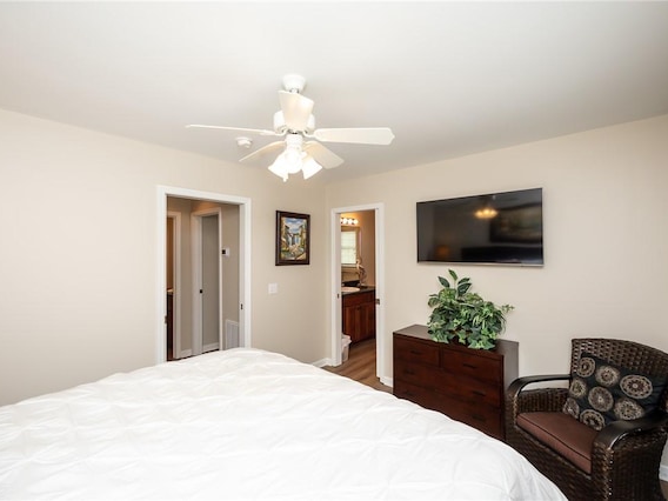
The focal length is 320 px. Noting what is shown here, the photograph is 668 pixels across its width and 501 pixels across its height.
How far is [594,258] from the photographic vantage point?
2419mm

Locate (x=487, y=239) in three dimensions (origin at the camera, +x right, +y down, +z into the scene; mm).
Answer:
(1380, -100, 2868)

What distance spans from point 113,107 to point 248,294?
2028 mm

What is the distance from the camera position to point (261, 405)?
59.9 inches

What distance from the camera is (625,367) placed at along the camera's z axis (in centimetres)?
202

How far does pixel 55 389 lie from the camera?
2.23 metres

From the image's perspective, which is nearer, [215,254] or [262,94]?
[262,94]

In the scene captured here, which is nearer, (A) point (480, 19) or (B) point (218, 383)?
(A) point (480, 19)

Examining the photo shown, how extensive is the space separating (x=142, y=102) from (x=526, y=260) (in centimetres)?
303

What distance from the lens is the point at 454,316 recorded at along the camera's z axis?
285 centimetres

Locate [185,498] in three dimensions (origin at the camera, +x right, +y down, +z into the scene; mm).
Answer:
(-446, 742, 949)

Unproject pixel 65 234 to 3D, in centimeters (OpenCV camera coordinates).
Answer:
(-193, -11, 227)

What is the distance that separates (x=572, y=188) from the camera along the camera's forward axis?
8.26ft

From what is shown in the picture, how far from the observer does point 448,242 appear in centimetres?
314

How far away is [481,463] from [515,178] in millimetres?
2435

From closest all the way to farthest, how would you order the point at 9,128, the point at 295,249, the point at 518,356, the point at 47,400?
the point at 47,400
the point at 9,128
the point at 518,356
the point at 295,249

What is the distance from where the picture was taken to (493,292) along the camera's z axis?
9.61ft

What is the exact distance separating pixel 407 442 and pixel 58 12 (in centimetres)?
214

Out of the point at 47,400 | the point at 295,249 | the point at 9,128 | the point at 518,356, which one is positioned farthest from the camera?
the point at 295,249

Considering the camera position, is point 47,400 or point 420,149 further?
point 420,149

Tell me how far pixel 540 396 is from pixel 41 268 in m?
3.50

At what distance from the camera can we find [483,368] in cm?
254

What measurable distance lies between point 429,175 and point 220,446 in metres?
2.99
